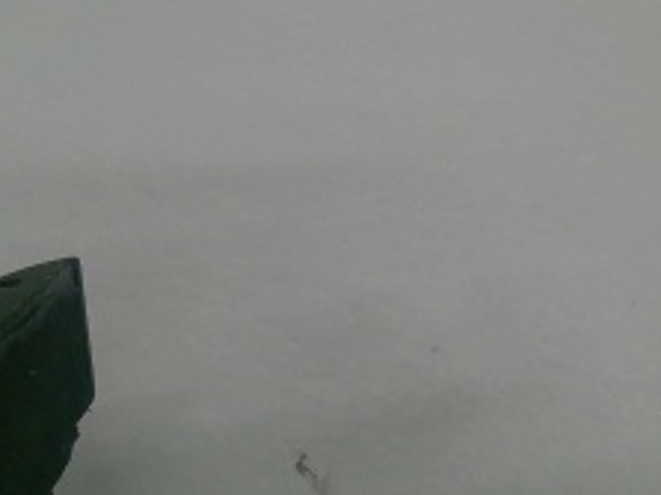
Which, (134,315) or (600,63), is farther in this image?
(600,63)

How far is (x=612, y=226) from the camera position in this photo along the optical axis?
16.9 cm

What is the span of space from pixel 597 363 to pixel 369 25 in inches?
4.75

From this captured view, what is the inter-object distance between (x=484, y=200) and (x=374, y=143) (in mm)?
32

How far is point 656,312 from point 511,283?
1.43 inches

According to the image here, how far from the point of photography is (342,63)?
0.19 metres

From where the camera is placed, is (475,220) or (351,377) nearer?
(351,377)

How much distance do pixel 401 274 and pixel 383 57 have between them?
0.08 m

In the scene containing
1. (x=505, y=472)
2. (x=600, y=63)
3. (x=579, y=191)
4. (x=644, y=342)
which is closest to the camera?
(x=505, y=472)

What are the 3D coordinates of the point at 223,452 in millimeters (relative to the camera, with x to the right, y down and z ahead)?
(-19, 37, 114)

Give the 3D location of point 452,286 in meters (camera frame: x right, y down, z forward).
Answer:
(0.027, 0.009, 0.146)

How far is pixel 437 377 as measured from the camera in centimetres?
13.1

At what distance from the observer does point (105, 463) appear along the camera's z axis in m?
0.11

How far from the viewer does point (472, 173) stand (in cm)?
17.0

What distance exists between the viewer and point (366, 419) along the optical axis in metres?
0.12

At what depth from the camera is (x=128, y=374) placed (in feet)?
0.39

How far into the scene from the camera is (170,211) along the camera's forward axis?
0.471 ft

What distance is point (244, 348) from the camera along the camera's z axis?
0.417ft

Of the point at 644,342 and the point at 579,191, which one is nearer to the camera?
the point at 644,342

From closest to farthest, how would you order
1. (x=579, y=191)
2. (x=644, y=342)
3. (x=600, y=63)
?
(x=644, y=342) → (x=579, y=191) → (x=600, y=63)

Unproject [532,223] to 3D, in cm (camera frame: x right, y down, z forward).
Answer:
(5.0, -0.6, 16.3)

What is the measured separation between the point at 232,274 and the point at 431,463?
0.06 m

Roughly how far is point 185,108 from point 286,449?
0.09m
